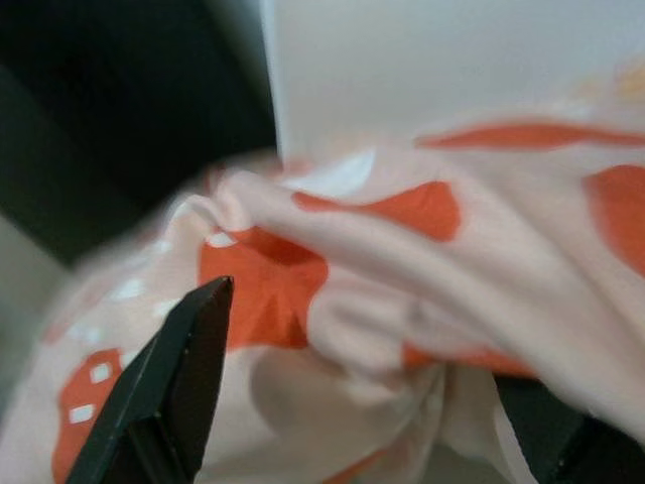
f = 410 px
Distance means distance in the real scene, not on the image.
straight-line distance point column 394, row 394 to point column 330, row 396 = 1.8 cm.
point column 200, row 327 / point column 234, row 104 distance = 86.3 cm.
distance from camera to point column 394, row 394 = 11.4 cm.
